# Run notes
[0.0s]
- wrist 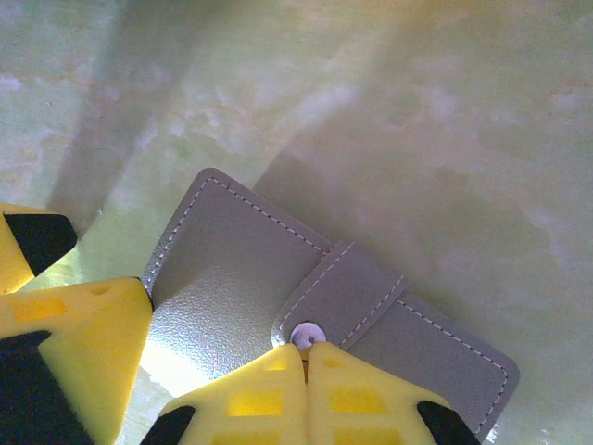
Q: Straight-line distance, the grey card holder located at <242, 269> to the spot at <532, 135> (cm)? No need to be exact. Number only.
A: 9
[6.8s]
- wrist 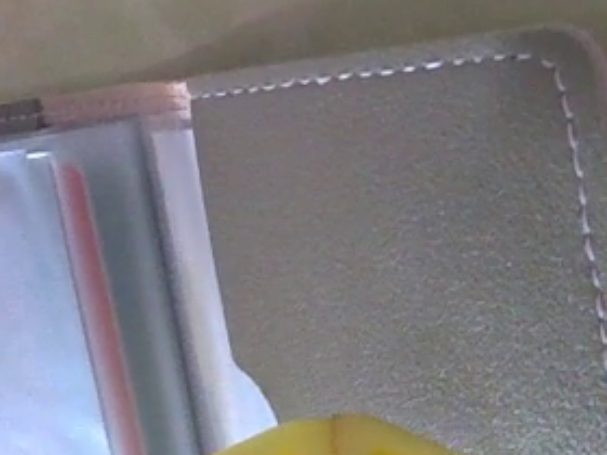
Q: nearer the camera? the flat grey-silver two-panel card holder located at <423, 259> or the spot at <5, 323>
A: flat grey-silver two-panel card holder located at <423, 259>
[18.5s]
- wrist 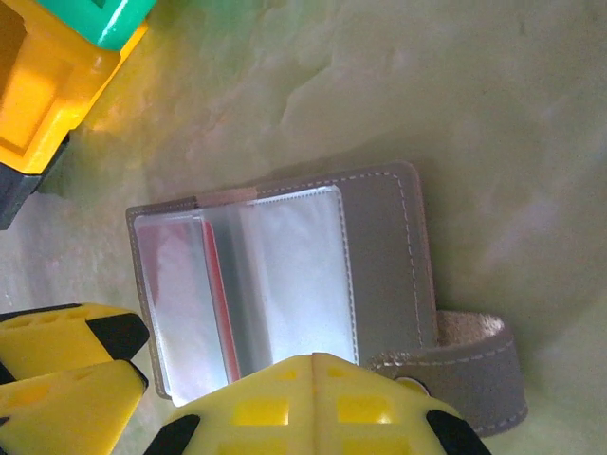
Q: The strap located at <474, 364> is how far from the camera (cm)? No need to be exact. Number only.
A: 8
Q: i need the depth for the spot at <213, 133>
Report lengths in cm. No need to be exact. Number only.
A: 15
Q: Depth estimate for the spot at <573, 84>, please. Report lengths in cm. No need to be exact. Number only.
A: 7
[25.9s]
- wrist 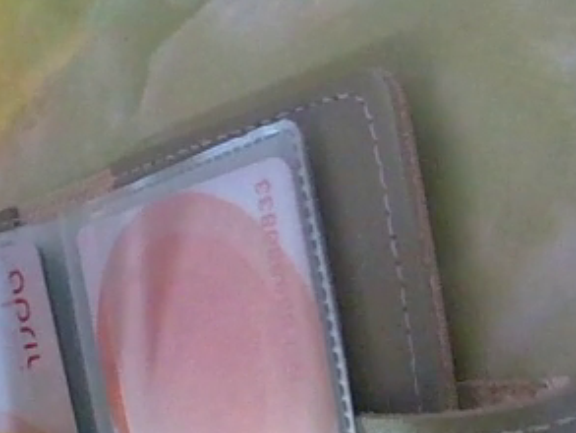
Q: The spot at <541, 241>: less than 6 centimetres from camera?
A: no
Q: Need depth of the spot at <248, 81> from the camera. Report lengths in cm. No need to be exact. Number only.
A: 12
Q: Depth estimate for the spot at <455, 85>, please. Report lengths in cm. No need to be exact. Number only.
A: 10
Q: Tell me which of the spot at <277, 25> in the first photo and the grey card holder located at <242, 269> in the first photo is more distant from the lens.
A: spot at <277, 25> in the first photo
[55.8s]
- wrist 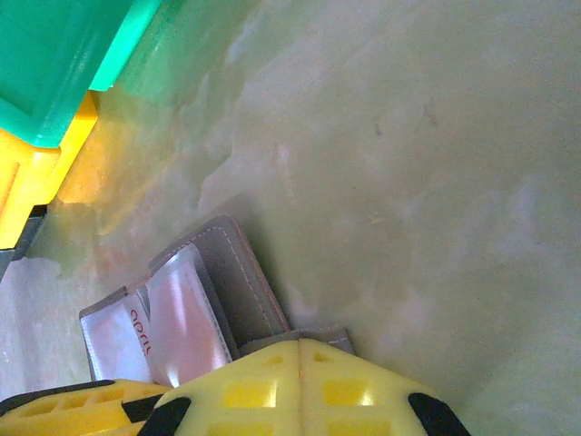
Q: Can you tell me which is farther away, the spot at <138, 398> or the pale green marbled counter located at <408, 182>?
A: spot at <138, 398>
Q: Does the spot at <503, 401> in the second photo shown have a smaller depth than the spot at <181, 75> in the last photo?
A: yes
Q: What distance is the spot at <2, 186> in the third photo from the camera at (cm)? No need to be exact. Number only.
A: 23
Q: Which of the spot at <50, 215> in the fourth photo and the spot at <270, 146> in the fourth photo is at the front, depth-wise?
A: spot at <270, 146> in the fourth photo
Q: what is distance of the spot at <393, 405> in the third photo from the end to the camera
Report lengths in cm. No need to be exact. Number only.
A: 7
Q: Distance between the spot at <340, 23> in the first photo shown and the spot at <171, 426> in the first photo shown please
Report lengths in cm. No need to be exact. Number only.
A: 12
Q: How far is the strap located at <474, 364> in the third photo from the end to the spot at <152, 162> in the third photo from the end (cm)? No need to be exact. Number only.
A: 16
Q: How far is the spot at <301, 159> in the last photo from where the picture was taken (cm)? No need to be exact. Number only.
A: 9
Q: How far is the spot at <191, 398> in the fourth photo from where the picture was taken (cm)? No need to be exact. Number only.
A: 12
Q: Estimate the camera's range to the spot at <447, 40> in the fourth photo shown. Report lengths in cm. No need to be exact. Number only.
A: 10
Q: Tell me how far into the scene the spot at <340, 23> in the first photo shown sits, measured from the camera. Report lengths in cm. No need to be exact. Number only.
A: 12
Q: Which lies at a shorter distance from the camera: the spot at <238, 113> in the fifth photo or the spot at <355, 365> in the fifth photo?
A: spot at <355, 365> in the fifth photo
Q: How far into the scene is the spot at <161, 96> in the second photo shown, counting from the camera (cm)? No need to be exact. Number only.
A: 12
